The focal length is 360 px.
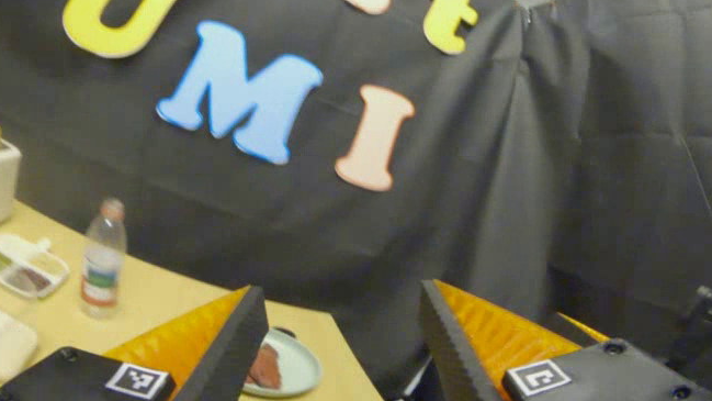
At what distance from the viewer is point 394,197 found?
0.854 m

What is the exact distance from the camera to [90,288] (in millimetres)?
360

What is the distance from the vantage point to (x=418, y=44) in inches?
31.14

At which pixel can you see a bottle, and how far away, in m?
[103,271], 0.354 m

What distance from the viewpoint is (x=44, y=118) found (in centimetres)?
52.0

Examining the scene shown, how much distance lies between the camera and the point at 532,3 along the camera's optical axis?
0.893 m

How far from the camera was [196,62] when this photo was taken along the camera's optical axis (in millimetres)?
615

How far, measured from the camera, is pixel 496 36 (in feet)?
2.711

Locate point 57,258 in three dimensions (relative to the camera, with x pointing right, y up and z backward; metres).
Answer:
(-0.527, -0.157, -0.459)

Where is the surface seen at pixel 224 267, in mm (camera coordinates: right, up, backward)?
(-298, -187, -763)

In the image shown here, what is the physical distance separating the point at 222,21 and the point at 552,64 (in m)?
0.877

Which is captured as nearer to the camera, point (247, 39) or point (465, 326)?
point (465, 326)

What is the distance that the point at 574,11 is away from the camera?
795 millimetres

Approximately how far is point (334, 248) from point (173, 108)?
509 mm

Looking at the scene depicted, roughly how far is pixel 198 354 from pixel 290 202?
691 mm

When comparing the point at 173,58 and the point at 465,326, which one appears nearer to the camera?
the point at 465,326

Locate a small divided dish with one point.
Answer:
(18,266)

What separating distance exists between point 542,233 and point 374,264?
44.7 cm

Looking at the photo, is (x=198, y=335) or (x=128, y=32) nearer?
(x=198, y=335)

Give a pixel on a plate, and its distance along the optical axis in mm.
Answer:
(286,369), 477 mm
